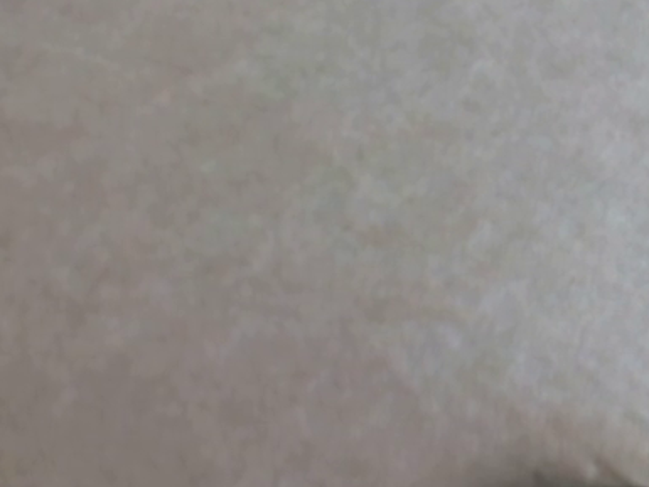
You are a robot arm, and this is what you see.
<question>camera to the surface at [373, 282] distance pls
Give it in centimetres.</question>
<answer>15.4</answer>
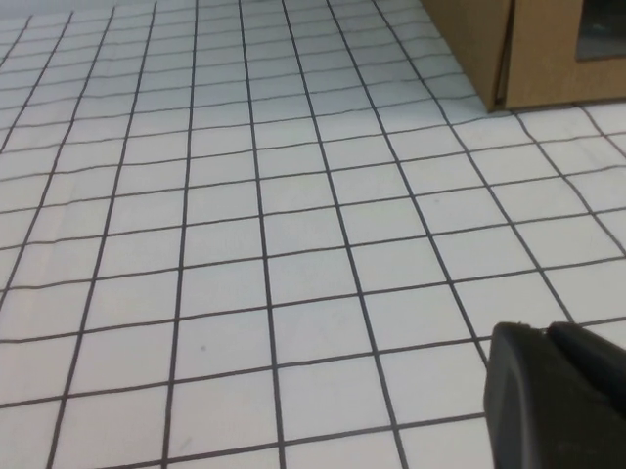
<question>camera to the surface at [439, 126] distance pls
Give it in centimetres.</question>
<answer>42.2</answer>
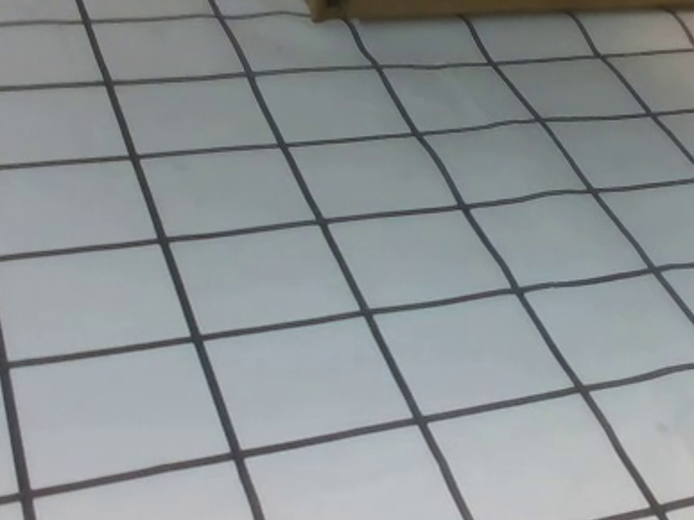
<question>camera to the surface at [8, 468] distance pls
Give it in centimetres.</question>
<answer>24.2</answer>
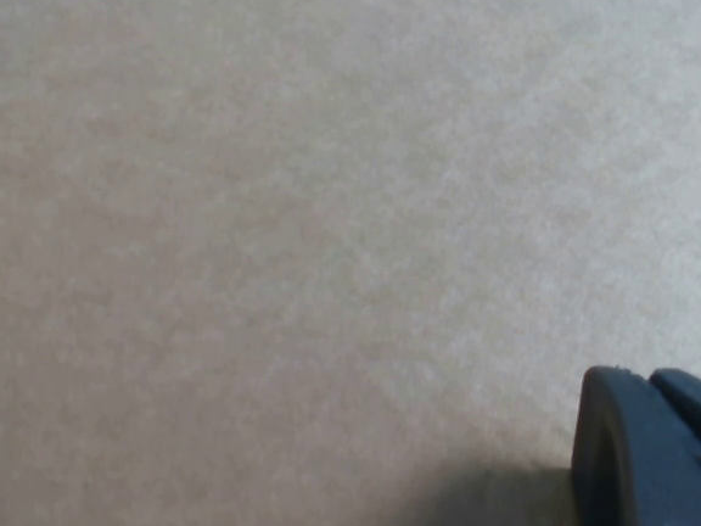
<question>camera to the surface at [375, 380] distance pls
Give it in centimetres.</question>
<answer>14.7</answer>
